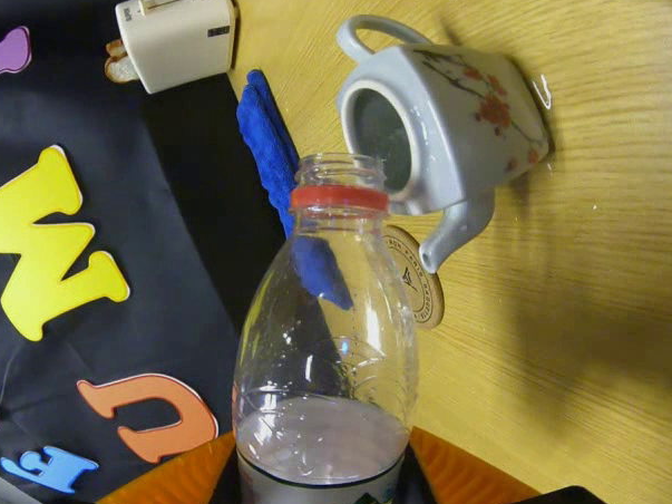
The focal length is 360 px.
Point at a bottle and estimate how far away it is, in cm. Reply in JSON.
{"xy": [327, 366], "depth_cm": 8.9}
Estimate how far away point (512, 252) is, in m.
0.181
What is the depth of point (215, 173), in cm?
57.6
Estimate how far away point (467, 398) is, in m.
0.305
